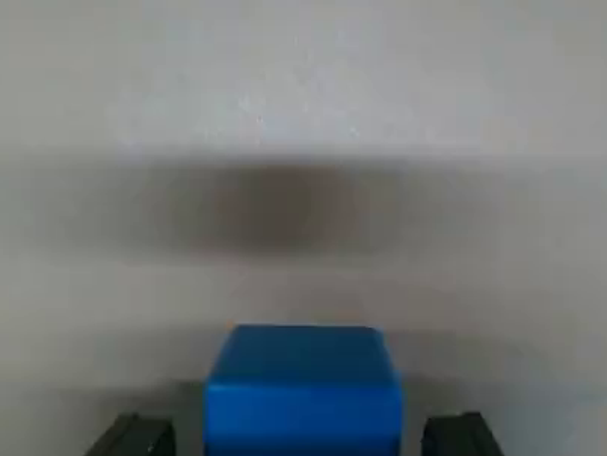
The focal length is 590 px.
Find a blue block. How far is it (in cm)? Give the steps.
Location: (302, 402)
Edges: (206, 444), (399, 444)
Apparent size = 399 − 206 = 193 px
Real size ≈ 4.7 cm
Distance = focal length × real size / apparent size = 590 × 4.7 / 193 = 14.4 cm
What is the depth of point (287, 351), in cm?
16.4
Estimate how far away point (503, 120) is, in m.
0.183
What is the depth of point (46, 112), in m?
0.177
